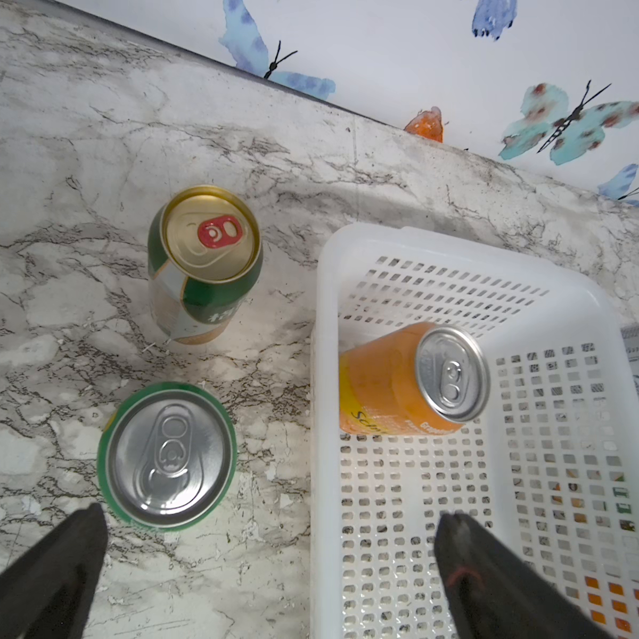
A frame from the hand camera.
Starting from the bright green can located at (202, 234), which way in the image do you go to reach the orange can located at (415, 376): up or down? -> down
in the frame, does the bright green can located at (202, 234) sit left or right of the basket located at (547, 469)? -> left
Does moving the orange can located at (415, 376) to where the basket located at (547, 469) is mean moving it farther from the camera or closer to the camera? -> farther
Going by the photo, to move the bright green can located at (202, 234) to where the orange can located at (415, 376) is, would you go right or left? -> right
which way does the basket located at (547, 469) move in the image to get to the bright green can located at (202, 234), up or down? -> up
